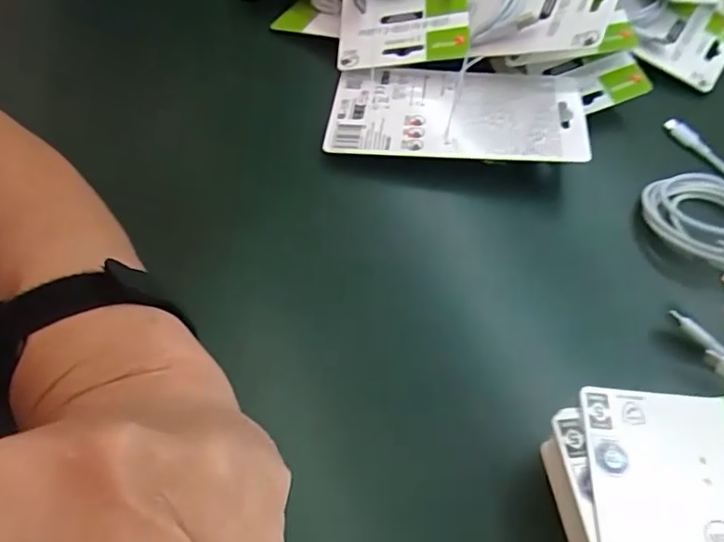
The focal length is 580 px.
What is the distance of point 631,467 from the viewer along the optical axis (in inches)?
9.48

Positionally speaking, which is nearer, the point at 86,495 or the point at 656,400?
the point at 86,495

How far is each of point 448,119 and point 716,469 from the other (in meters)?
0.27

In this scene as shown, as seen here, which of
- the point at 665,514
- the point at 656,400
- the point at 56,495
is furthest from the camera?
the point at 656,400

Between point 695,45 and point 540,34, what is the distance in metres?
0.15

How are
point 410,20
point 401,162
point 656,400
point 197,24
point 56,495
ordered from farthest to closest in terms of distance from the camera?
1. point 197,24
2. point 410,20
3. point 401,162
4. point 656,400
5. point 56,495

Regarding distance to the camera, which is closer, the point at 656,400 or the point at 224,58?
the point at 656,400

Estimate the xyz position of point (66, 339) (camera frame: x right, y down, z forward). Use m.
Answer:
(-0.106, 0.025, 0.215)

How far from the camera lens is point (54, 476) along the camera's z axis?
0.385 ft

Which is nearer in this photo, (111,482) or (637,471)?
(111,482)

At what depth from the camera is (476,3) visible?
438mm

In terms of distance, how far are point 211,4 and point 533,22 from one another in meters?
0.92

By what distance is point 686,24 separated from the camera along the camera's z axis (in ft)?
1.49

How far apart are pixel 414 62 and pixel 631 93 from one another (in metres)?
0.16

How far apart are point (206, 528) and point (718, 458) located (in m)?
0.22

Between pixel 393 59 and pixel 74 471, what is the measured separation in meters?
0.39

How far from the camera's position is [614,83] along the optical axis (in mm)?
420

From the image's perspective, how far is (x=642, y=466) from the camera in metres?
0.24

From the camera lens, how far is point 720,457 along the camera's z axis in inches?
9.52

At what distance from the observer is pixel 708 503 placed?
0.760 ft

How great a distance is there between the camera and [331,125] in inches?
16.54

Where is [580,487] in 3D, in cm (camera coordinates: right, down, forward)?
(9.1, 9.1, 23.9)

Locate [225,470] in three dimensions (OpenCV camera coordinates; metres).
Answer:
(-0.031, 0.045, 0.133)
